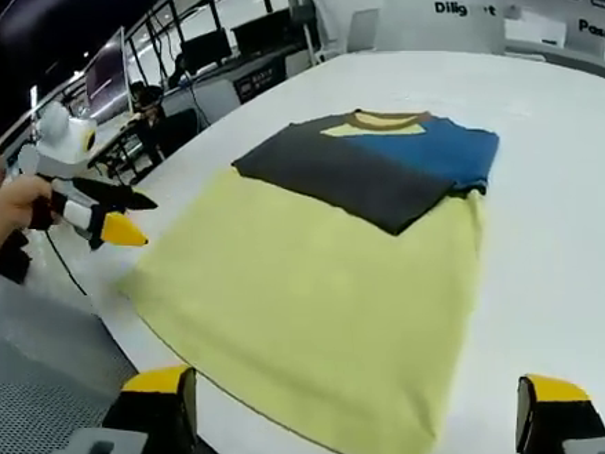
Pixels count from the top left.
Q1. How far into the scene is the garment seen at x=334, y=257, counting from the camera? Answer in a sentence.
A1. The camera sees the garment seen at x=334, y=257 at a depth of 10.0 in.

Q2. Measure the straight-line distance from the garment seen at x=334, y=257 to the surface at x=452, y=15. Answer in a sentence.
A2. distance from the garment seen at x=334, y=257 to the surface at x=452, y=15 is roughly 100.8 in

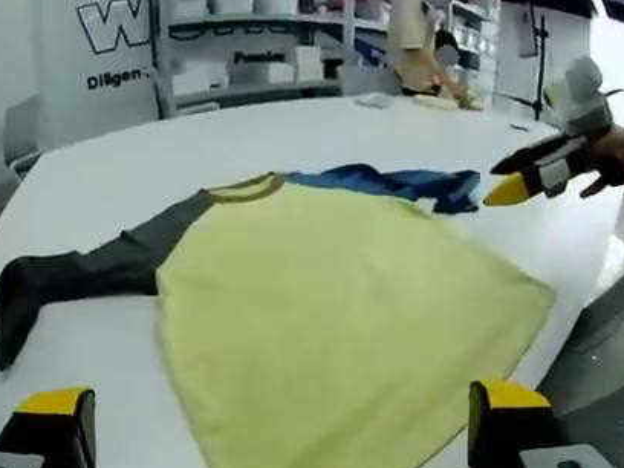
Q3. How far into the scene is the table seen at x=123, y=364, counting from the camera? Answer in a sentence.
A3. The camera sees the table seen at x=123, y=364 at a depth of 8.2 in.

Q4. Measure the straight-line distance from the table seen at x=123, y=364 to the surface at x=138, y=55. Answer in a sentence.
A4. distance from the table seen at x=123, y=364 to the surface at x=138, y=55 is roughly 105.9 in

